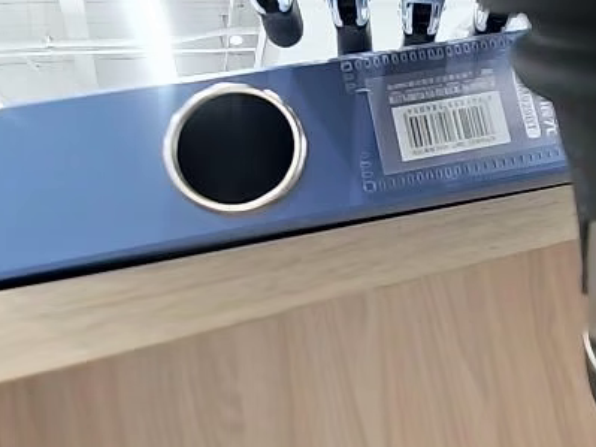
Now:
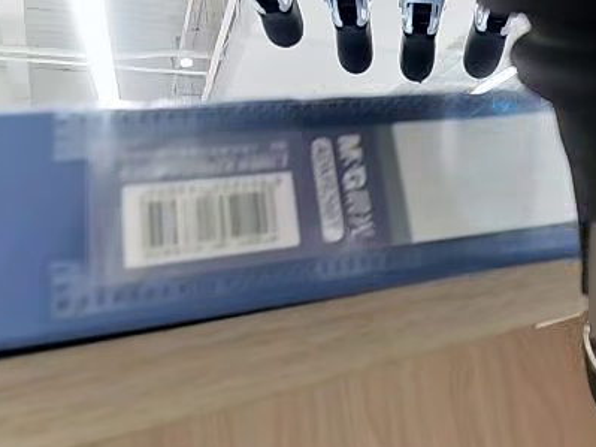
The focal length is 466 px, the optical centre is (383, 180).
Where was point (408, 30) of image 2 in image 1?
on the gripper
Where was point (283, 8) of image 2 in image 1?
on the gripper
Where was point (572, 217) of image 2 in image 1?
out of view
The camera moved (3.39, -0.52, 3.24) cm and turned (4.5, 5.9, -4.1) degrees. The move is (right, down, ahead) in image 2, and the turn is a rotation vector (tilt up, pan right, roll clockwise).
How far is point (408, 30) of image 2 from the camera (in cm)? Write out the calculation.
In image 1: it moves with the camera, so can't triangulate
Estimated depth ≈ 17.5 cm
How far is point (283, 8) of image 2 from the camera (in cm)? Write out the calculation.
In image 1: it moves with the camera, so can't triangulate
Estimated depth ≈ 15.8 cm
